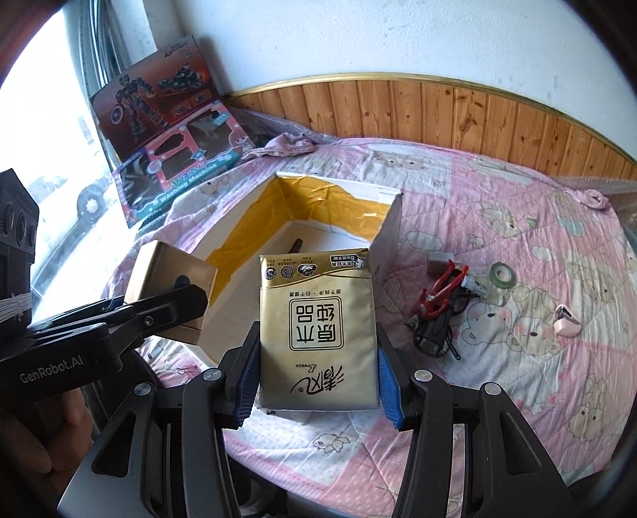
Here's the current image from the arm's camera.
(1) Give a pixel on a quilt, and its distance along the optical axis in m. Answer "absent" if you can't see it.
Solution: column 517, row 223, 0.382m
(2) Locate a tape roll with one point. Answer "absent" if you can't see it.
Solution: column 502, row 275
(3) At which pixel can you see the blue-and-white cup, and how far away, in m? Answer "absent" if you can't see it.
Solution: absent
(4) What's the camera depth reading for the tissue pack? Answer "absent" if you can't see it.
Solution: 0.099m
